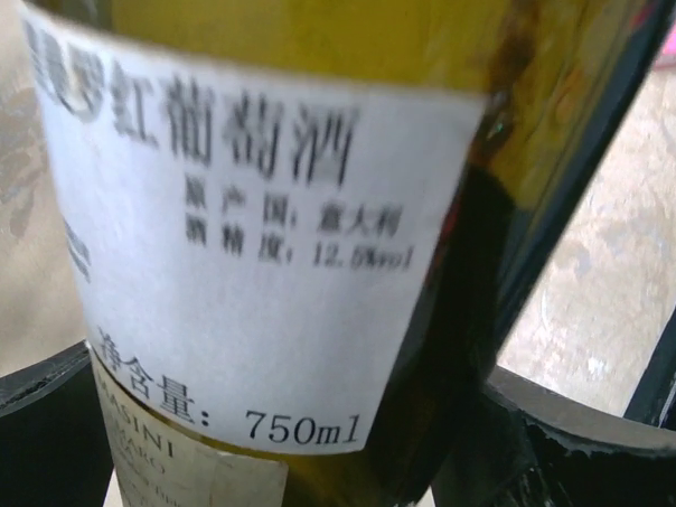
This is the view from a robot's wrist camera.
Of point [644, 395] and point [387, 453], the shallower in depth is point [387, 453].
Relative to the camera, point [588, 355] sits at a depth of 0.29 meters.
From the lens, point [103, 485] is about 0.11 meters away.
From the look of it, point [607, 172] is 0.32 meters from the camera.
